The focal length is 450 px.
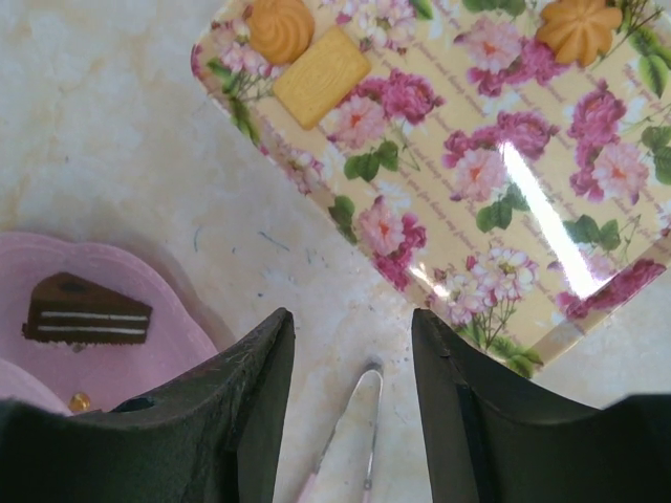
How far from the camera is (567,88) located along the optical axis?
0.256 metres

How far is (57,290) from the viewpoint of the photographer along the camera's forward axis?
0.311 meters

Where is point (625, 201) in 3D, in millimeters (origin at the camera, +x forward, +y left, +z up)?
(259, -174, 30)

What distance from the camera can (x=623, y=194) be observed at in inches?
10.19

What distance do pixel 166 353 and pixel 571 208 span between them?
0.290 m

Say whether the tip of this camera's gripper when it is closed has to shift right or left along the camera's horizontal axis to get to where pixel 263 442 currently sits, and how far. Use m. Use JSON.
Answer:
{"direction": "left", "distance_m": 0.023}

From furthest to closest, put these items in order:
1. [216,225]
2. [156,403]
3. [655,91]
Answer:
[216,225]
[655,91]
[156,403]

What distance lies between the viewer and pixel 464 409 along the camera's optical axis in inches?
2.99

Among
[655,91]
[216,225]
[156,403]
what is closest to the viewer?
[156,403]

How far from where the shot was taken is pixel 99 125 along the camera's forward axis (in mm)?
321

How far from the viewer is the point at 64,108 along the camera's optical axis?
324mm

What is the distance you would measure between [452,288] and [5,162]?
32.7 cm

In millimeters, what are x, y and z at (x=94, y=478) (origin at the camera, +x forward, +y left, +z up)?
(45, 23, -22)

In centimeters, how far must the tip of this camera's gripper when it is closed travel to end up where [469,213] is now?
15.6

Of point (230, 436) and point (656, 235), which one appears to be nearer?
point (230, 436)

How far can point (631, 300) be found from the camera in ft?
0.886

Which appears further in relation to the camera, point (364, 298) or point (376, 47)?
point (364, 298)

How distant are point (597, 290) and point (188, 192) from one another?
274 millimetres

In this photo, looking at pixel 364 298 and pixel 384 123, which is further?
pixel 364 298

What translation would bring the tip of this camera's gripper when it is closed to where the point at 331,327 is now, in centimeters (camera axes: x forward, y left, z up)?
(16.1, 0.9, -3.0)

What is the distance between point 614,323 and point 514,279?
7.1 cm

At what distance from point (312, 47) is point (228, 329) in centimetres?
19.5

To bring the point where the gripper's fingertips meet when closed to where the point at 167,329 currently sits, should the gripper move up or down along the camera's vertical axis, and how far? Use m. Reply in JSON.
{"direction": "down", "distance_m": 0.033}

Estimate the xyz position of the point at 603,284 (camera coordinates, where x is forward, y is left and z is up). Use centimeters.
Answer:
(26.9, -16.6, -2.0)

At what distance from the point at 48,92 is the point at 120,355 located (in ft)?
0.624

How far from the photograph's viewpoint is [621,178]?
0.845ft

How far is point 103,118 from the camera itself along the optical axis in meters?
0.319
